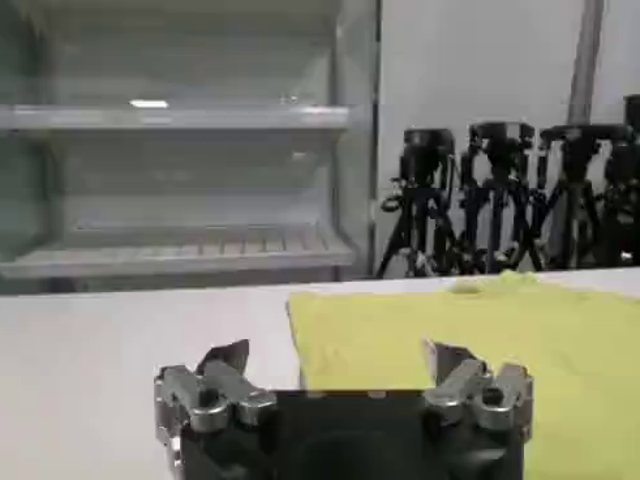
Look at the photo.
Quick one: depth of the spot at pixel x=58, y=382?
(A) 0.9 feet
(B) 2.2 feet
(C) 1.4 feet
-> (C)
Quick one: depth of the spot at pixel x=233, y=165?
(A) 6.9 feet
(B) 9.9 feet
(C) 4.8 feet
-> (C)
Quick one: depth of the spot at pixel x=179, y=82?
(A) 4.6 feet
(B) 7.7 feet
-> (A)
